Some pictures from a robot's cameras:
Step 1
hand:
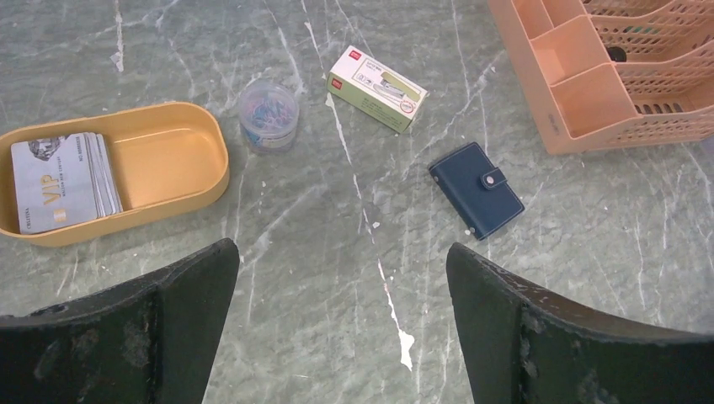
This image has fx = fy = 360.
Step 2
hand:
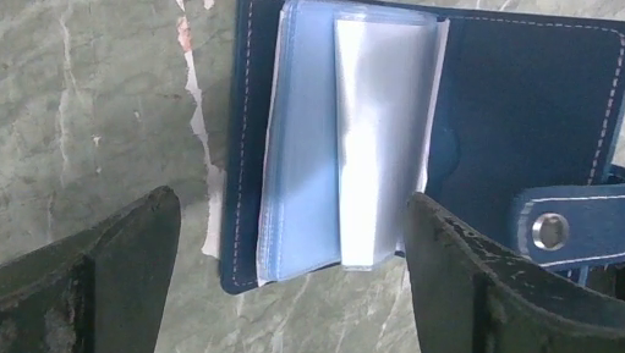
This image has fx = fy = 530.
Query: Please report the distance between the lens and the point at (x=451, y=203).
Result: 7.0 inches
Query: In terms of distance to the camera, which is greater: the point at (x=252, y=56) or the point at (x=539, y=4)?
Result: The point at (x=539, y=4)
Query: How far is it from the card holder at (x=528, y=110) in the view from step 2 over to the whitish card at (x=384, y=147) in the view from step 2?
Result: 1.8 inches
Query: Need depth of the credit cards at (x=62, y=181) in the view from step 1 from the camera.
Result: 12.2 inches
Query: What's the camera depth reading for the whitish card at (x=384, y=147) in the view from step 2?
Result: 6.8 inches
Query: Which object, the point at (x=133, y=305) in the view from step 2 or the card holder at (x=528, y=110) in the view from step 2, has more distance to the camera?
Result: The card holder at (x=528, y=110) in the view from step 2
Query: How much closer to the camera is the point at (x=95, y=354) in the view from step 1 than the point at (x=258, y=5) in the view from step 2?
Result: 3.6 inches
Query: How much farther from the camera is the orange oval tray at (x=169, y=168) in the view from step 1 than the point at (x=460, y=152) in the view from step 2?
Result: 7.6 inches
